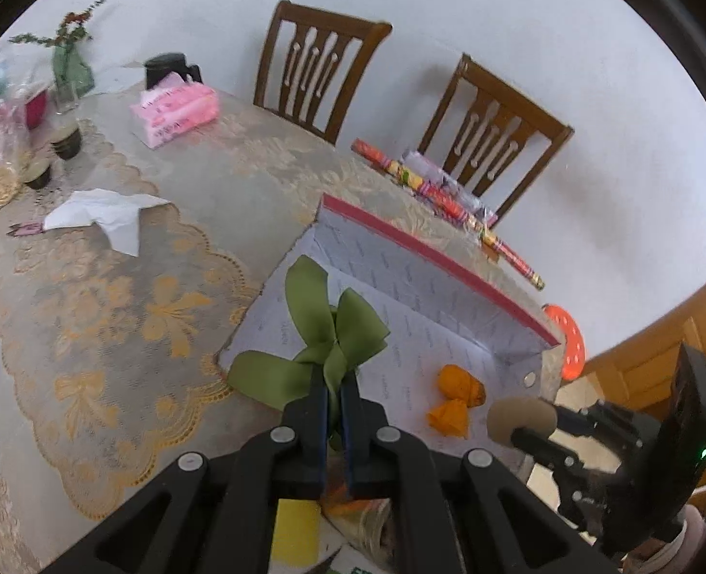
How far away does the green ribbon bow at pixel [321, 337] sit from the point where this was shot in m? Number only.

0.135

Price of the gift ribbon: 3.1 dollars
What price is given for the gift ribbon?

The gift ribbon costs 3.1 dollars.

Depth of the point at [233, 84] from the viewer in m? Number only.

1.008

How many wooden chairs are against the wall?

There are two wooden chairs.

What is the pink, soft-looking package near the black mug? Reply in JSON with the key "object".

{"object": "tissue pack"}

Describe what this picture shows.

A black gripper holds a green ribbon-like object over an open box on a table with a patterned cloth, with various household items and wooden furniture around it.

